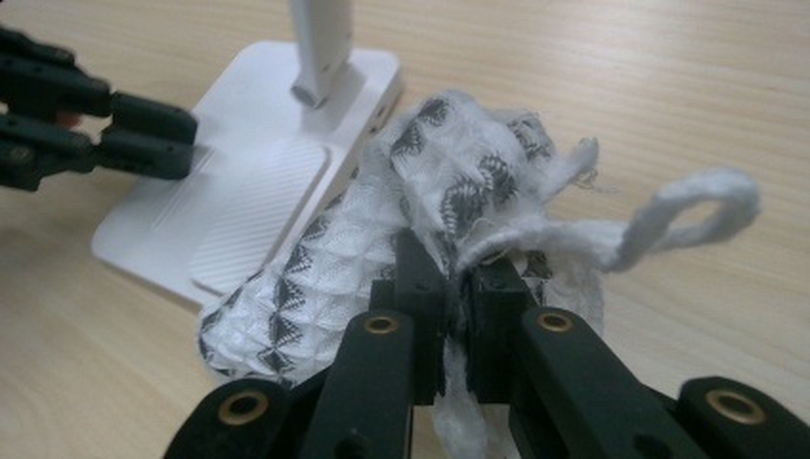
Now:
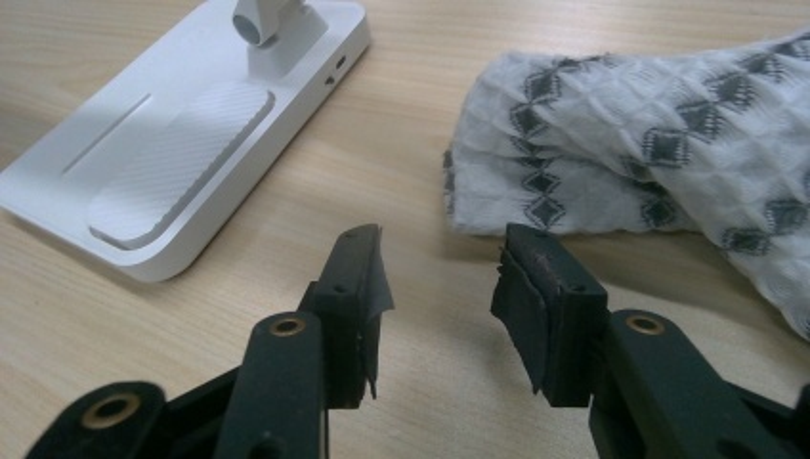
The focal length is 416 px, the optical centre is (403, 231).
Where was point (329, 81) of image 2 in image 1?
[373, 130]
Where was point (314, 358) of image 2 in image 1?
on the gripper
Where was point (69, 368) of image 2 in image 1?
[163, 368]
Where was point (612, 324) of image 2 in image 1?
on the gripper
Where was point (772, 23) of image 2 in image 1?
[784, 102]
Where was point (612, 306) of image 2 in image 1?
hidden
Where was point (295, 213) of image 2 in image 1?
hidden
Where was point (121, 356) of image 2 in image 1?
[200, 363]
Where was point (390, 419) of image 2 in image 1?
hidden
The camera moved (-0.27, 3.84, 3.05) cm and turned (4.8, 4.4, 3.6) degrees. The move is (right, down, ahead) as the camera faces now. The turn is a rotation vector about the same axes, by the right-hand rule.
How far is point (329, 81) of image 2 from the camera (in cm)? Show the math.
Match in image 1: (373, 130)
Lens distortion: small
With the camera's turn undone = (373, 130) rotated by (-4.8, -4.4, -3.6) degrees = (336, 169)
Shift in y = 169 − 81 = 88 px
Pixels from centre = 169 − 231 = -62 px
Depth = (focal length × move down − pixels from centre × move ahead) ÷ shift = (416 × 3.84 − (-62) × 3.05) ÷ 88 = (1597.44 − (-189.1)) ÷ 88 = 1786.54 ÷ 88 = 20.3 cm
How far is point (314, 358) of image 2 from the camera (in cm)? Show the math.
Match in image 1: it moves with the camera, so can't triangulate
Estimated depth ≈ 6.0 cm
